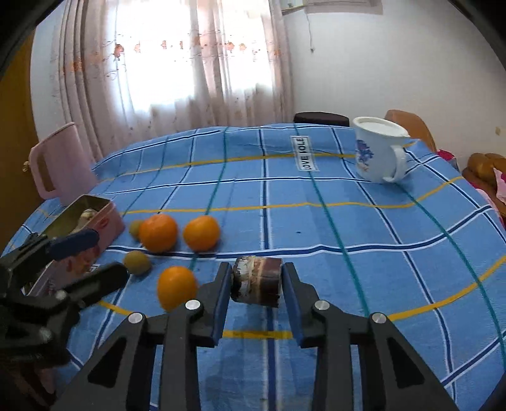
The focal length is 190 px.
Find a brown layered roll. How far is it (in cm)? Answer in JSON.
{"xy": [257, 286], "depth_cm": 10.9}
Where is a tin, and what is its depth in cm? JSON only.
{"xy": [94, 202], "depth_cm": 25.9}
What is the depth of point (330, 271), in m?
0.16
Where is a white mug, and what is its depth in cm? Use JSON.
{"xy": [376, 155], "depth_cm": 25.1}
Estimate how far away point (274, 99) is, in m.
1.83
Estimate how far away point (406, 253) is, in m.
0.16
